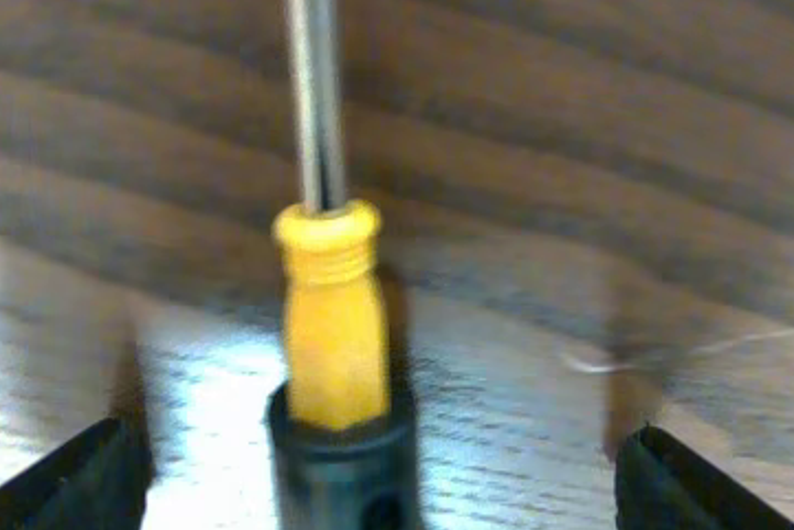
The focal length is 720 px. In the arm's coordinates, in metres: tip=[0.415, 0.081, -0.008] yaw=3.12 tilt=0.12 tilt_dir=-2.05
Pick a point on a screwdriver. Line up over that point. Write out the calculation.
Screwdriver: pixel (339, 407)
Going straight down, the gripper lands at: (379, 462)
Offset right in the picture ≈ -0.004 m
Offset up in the picture ≈ 0.016 m
Picture right, in the arm's axes = (cos(yaw), sin(yaw)) = (cos(3.12), sin(3.12)) = (-1.000, 0.022)
Picture up, in the arm's axes = (-sin(yaw), cos(yaw)) = (-0.022, -1.000)
Move = offset right × picture right + offset up × picture up = -0.004 × (-1.000, 0.022) + 0.016 × (-0.022, -1.000) = (0.004, -0.016) m
Goal = tip + move = (0.415, 0.081) + (0.004, -0.016) = (0.419, 0.065) m
Distance to move = √(0.004² + (-0.016)²) = 0.016 m
Lined up before the move (within 0.02 m)? 0.016 < 0.02, so yes
